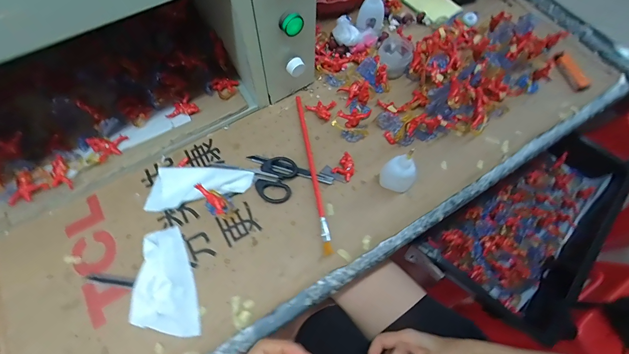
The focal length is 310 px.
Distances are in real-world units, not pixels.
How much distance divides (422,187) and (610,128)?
0.74 m

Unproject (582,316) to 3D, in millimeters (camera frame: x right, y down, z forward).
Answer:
(534, 277, 624)

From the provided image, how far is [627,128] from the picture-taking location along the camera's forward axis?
2.726 ft

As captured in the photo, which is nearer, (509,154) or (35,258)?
(35,258)

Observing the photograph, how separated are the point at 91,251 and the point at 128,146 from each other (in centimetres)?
15.0

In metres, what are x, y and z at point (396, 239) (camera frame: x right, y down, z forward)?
(0.113, 0.086, 0.431)

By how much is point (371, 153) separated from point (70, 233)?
0.43 metres

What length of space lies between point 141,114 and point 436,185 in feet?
1.48

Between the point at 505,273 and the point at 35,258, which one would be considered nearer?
the point at 35,258

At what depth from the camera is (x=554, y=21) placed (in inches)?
23.38

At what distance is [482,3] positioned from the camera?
0.66 meters

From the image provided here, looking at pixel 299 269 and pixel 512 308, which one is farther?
pixel 512 308

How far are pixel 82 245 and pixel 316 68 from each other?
16.72 inches

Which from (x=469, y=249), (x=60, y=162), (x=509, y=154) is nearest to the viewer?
(x=60, y=162)

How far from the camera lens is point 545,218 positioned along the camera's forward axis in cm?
68.2

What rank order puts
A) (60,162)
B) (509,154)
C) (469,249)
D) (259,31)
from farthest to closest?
(469,249)
(509,154)
(60,162)
(259,31)

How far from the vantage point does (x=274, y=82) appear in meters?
0.48

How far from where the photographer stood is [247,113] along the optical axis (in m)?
0.49

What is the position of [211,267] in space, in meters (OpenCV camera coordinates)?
(-0.133, 0.117, 0.405)

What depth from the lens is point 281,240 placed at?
423 mm

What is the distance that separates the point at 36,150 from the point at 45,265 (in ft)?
0.54

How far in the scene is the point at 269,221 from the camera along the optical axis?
1.425 ft

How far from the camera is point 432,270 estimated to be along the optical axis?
0.58 metres
